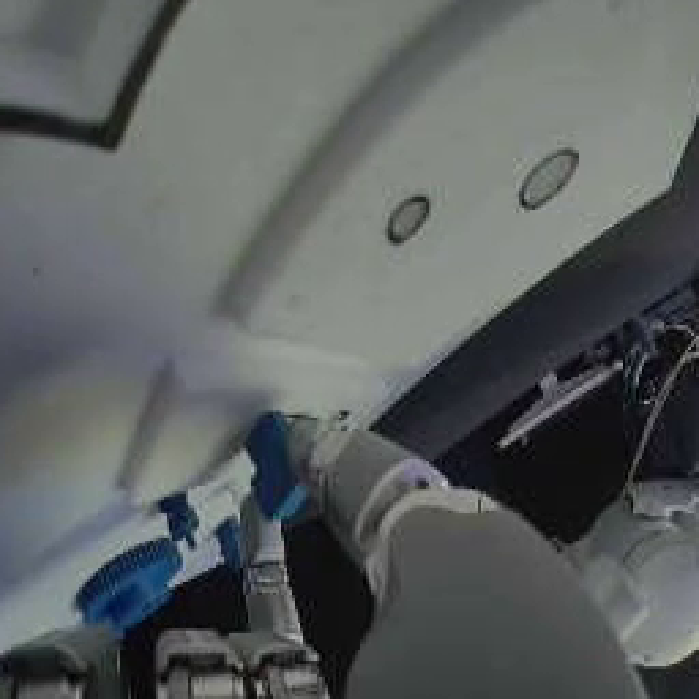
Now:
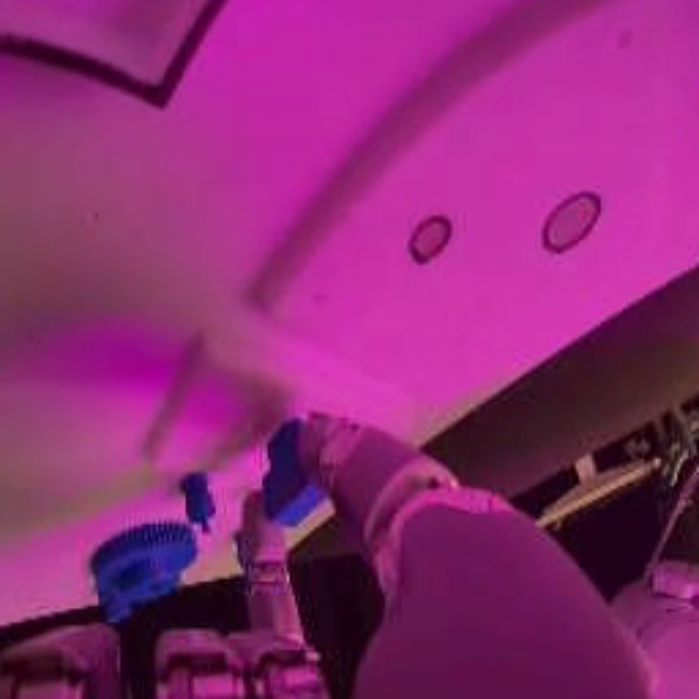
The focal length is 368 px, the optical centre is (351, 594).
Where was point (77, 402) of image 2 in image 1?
[46, 462]
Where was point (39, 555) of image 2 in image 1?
[26, 610]
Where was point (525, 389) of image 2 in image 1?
[493, 331]
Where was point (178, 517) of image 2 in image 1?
[162, 535]
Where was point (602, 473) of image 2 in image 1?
[563, 384]
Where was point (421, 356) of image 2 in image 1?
[396, 327]
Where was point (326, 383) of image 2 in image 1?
[301, 374]
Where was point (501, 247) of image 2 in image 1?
[477, 213]
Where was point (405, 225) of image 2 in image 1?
[382, 211]
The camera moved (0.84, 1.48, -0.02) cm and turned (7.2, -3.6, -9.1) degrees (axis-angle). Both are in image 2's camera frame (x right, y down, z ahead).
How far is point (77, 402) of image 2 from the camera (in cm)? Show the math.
Same point in image 1: (46, 462)
Lens distortion: too large to triangulate
Depth by eye ≈ 8.5 cm
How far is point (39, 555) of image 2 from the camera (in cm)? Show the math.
Same point in image 1: (26, 610)
Lens distortion: too large to triangulate
Depth by eye ≈ 14.0 cm
